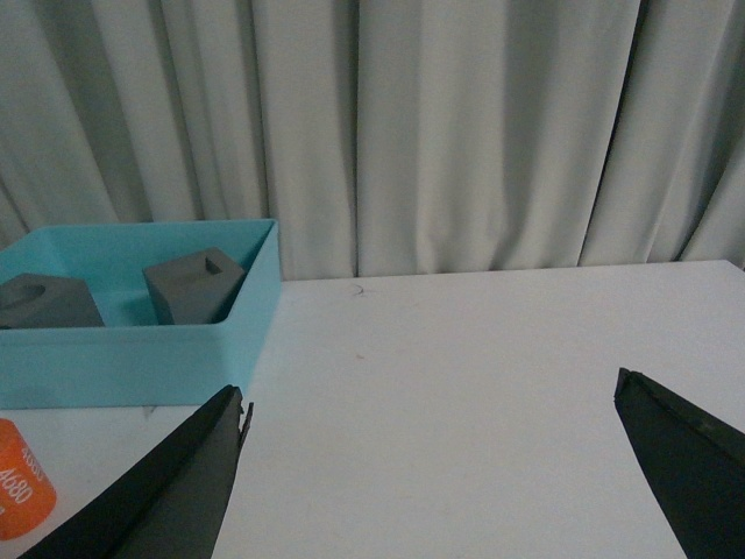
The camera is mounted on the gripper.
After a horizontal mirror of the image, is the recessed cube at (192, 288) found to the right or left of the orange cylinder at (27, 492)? Left
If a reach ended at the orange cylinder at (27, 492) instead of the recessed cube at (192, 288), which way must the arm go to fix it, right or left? Right
